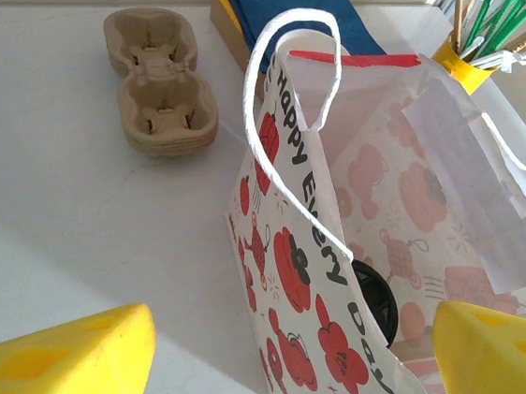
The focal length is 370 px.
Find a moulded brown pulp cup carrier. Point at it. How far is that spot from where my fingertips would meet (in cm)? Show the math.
Where the fingertips would meet: at (293, 321), depth ≈ 9.4 cm
Moulded brown pulp cup carrier: at (167, 103), depth ≈ 45.6 cm
Ahead = object depth - fingertip depth = 45.6 - 9.4 = 36.2 cm
Right of the fingertips ≈ -15.0 cm
Down from the fingertips ≈ -13.6 cm
Straight-line distance = √(ahead² + right² + down²) = √(36.2² + (-15.0)² + (-13.6)²) = 41.5 cm
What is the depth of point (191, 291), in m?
0.392
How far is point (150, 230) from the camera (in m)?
0.411
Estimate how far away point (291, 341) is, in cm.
26.6
